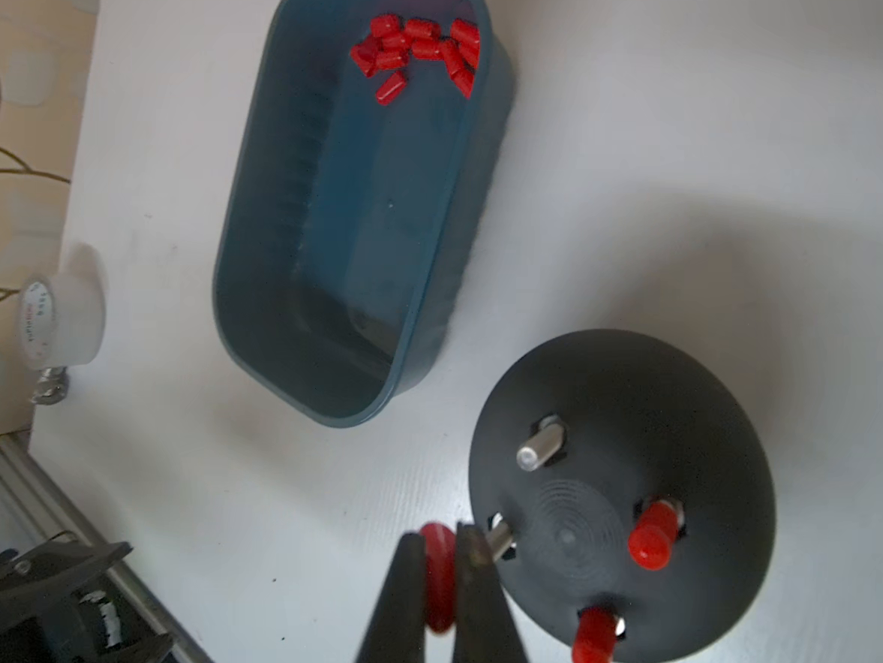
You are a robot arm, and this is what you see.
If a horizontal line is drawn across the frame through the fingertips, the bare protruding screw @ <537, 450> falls above it.
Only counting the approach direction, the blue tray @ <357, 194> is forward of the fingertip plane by 0.292 m.
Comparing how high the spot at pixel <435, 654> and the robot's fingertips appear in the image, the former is lower.
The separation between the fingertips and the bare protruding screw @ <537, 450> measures 0.084 m.
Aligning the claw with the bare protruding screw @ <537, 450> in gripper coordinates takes 0.035 m to the right and 0.038 m down.
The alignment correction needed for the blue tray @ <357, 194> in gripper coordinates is 0.058 m to the left and 0.028 m down.
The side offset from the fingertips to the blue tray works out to 0.058 m to the left.
